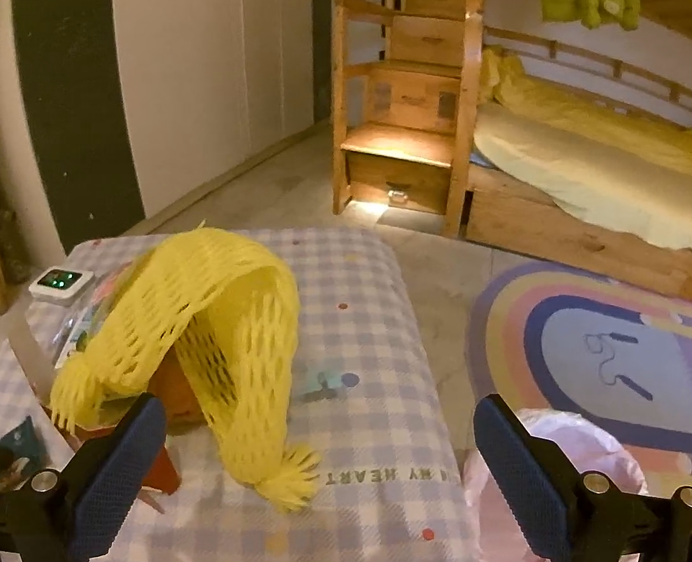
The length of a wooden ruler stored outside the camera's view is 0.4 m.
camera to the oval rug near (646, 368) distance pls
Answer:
Its depth is about 86 cm.
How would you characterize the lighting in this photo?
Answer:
Warm and somewhat dim
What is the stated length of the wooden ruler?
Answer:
0.4 m
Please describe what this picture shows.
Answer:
The picture shows a bedroom viewed from above two dark gripper fingers, with yellow foam netting and other items on a checked cloth, a lined bin, a colorful rug, and a wooden bed with steps in the background.
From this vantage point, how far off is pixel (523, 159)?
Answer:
Close to 112 cm.
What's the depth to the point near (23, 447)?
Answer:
About 21 cm from the camera.
